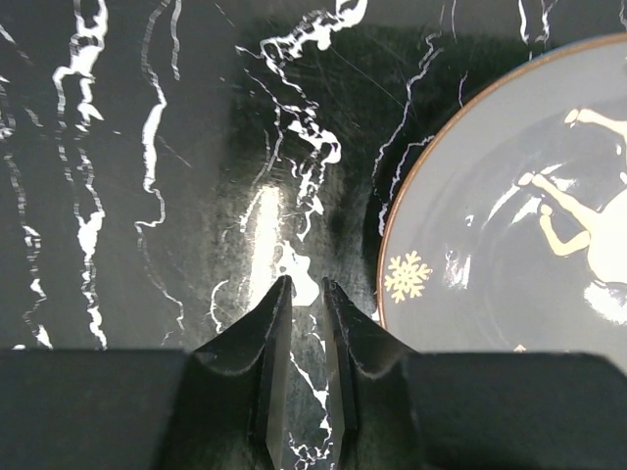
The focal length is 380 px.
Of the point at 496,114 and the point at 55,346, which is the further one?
the point at 55,346

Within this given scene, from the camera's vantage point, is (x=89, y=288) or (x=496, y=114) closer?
(x=496, y=114)

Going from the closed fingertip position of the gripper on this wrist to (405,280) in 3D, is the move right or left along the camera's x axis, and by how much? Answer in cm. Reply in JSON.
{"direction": "right", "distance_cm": 4.6}

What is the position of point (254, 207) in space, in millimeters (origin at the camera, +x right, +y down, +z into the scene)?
(-34, -18, 212)

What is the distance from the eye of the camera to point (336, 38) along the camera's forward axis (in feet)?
0.624

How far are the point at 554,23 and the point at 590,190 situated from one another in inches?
3.22

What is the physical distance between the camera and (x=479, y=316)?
19.3 cm

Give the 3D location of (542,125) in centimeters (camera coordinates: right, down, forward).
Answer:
(10.0, -5.0, 16.6)

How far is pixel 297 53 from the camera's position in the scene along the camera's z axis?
0.193m

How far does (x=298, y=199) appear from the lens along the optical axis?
20.9 centimetres

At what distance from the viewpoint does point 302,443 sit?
243 millimetres

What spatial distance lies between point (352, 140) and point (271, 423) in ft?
0.518

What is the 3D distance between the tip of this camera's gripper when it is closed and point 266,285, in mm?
77

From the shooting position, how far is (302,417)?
0.783 feet

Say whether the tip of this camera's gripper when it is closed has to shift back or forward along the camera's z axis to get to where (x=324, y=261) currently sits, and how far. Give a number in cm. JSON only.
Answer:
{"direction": "forward", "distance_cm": 6.6}

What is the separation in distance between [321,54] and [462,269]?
12.9 centimetres

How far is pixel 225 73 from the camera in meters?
0.199

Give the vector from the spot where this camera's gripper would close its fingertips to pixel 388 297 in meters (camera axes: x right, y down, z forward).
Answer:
(0.037, 0.009, 0.035)

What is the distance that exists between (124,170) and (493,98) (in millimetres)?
192

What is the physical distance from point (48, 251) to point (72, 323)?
1.88 inches

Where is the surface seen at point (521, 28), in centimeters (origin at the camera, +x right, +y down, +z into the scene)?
(10.0, -10.1, 18.2)

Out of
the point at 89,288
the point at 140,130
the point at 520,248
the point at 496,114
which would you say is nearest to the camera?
the point at 496,114

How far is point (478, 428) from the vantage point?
30 millimetres

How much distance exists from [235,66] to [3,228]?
6.79 inches

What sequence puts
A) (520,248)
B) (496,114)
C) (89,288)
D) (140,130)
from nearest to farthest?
1. (496,114)
2. (520,248)
3. (140,130)
4. (89,288)

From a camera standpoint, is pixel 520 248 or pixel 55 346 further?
pixel 55 346

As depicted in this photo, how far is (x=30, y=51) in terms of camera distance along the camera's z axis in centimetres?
20.5
